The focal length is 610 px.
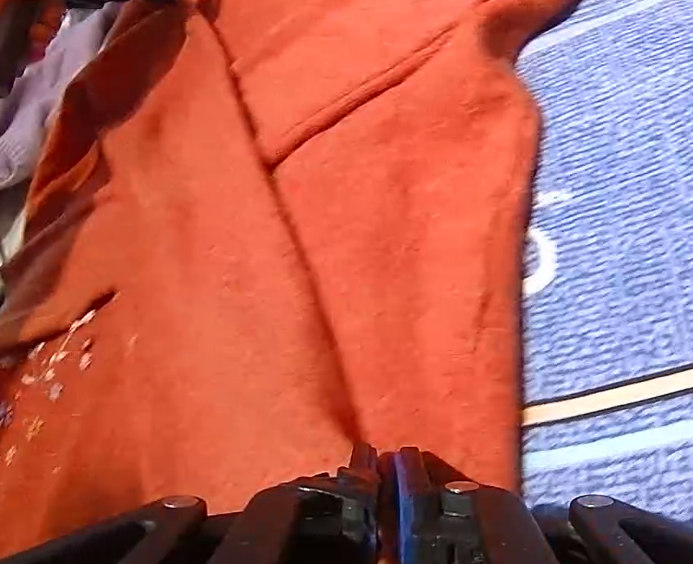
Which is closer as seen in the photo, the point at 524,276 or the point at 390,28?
the point at 524,276

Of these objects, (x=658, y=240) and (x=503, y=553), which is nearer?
(x=503, y=553)

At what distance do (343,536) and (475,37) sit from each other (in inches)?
7.21

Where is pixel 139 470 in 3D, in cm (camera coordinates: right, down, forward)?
(-8.8, 7.8, 23.6)

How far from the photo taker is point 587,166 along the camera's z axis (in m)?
0.176

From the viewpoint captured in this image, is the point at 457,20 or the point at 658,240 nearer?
the point at 658,240

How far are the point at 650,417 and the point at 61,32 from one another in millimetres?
811

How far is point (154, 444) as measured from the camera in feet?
0.752

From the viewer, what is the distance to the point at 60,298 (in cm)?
35.4

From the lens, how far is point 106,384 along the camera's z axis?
284 millimetres

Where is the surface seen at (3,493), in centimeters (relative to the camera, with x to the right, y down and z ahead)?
(-20.1, 11.7, 29.5)

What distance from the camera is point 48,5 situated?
35.1 cm

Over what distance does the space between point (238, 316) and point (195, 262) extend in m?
0.050

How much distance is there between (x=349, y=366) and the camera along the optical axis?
0.184m

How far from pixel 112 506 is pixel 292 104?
0.201 meters

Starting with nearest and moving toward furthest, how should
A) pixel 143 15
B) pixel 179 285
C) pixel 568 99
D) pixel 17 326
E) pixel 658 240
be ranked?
pixel 658 240, pixel 568 99, pixel 179 285, pixel 17 326, pixel 143 15

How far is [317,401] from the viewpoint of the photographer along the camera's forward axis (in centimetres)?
17.9

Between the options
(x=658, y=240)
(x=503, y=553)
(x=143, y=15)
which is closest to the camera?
(x=503, y=553)

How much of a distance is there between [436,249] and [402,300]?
19 millimetres

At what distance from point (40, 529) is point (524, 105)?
0.292 metres

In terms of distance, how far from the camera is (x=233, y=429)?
0.199 metres

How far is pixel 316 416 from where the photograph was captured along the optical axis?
6.94 inches

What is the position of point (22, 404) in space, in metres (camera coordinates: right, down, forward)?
(-0.199, 0.071, 0.329)
